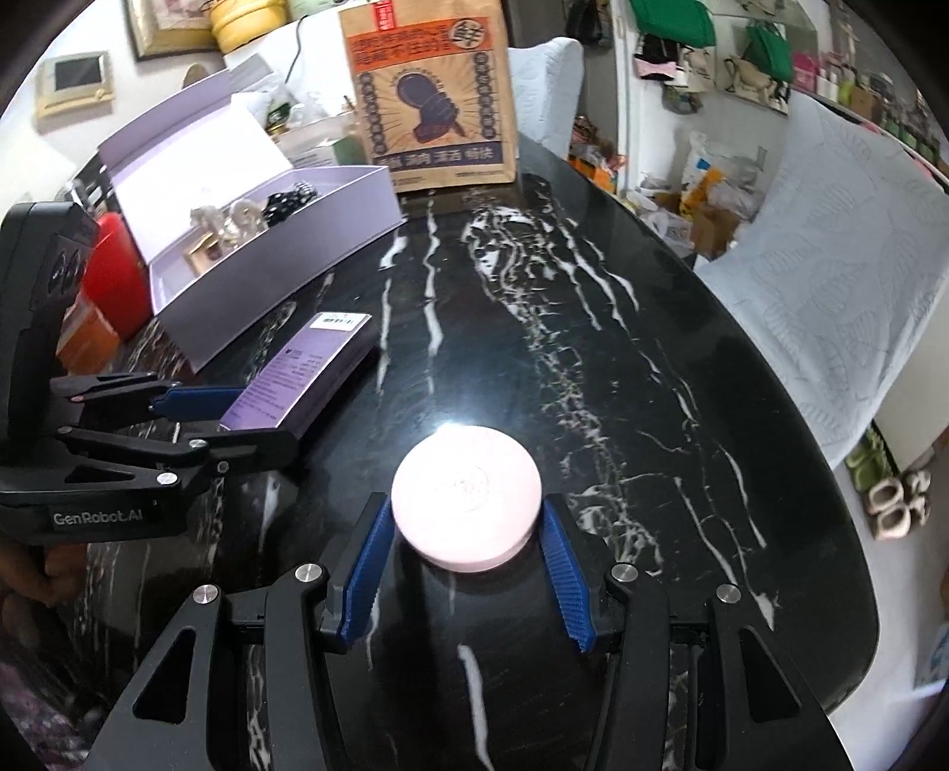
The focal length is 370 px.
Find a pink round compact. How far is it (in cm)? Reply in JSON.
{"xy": [466, 491], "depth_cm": 11.5}
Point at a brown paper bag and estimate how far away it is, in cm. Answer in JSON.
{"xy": [407, 105], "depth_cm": 27.0}
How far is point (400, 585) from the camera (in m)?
0.121
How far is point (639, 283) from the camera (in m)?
0.205
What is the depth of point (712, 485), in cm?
12.3
